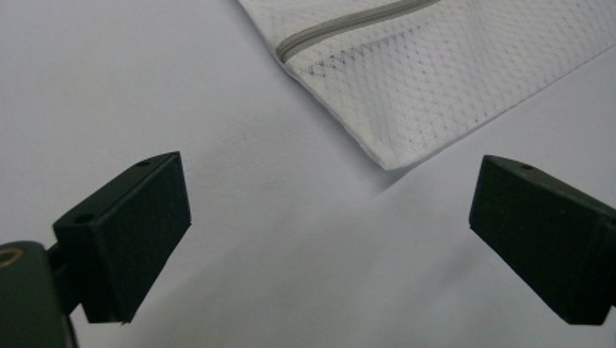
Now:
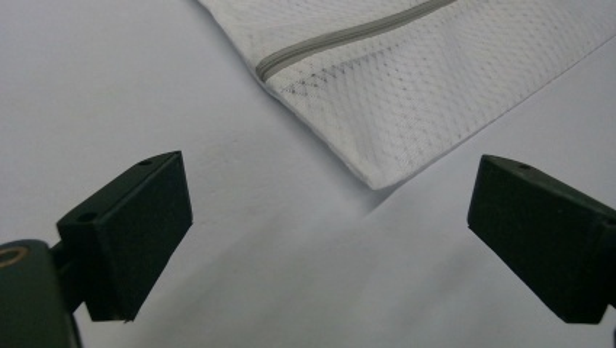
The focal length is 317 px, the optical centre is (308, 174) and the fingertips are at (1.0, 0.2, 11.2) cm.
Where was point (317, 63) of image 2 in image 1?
[336, 44]
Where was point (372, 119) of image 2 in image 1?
[389, 102]
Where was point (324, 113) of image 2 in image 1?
[341, 95]
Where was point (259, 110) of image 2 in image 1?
[278, 90]
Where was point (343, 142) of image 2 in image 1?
[358, 124]
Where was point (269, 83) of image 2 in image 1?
[288, 64]
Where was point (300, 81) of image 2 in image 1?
[319, 63]
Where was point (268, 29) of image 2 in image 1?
[289, 10]
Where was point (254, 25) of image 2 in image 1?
[276, 6]
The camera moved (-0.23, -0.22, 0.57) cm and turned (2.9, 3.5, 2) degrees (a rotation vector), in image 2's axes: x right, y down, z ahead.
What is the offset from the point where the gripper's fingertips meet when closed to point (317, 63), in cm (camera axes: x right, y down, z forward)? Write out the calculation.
Match in image 1: (336, 44)
Lens distortion: small
With the camera's turn undone = (336, 44) rotated by (-2.9, -3.5, -2) degrees = (312, 62)
Parallax in x = 312 - 317 = -5 px, too small to triangulate
Depth ≈ 16.6 cm
Right of the camera = (x - centre x) · depth / focal length = (317 - 308) · 16.6 / 317 = 0.5 cm
Down from the camera = (y - centre y) · depth / focal length = (63 - 174) · 16.6 / 317 = -5.8 cm
From the fingertips = (right, down, depth) - fingertips = (0.5, -5.8, 16.6) - (1.0, 0.2, 11.2) = (-0.5, -6.0, 5.4) cm
Between the fingers? no
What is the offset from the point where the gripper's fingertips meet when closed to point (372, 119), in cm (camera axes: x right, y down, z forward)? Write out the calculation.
Match in image 1: (389, 102)
Lens distortion: small
With the camera's turn undone = (389, 102) rotated by (-2.9, -3.5, -2) degrees = (366, 117)
Parallax in x = 366 - 372 = -6 px, too small to triangulate
Depth ≈ 16.3 cm
Right of the camera = (x - centre x) · depth / focal length = (372 - 308) · 16.3 / 317 = 3.3 cm
Down from the camera = (y - centre y) · depth / focal length = (119 - 174) · 16.3 / 317 = -2.8 cm
From the fingertips = (right, down, depth) - fingertips = (3.3, -2.8, 16.3) - (1.0, 0.2, 11.2) = (2.3, -3.0, 5.1) cm
Between the fingers? no
